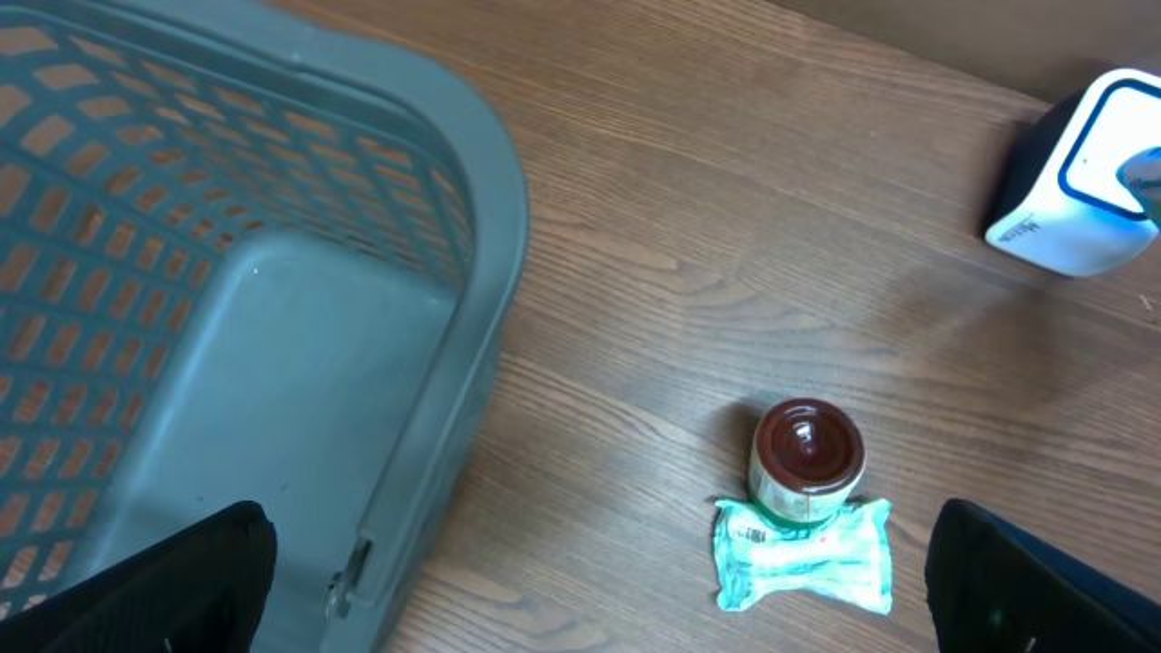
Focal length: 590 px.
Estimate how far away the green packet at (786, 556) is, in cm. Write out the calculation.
True span ≈ 11.9 cm
Edge pixels: (715, 556), (889, 556)
Span in pixels = 889 − 715 = 174 px
Distance = focal length × true span / span in pixels = 590 × 11.9 / 174 = 40.4 cm
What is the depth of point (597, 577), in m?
0.437
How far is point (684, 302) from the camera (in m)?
0.473
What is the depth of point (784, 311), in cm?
47.0
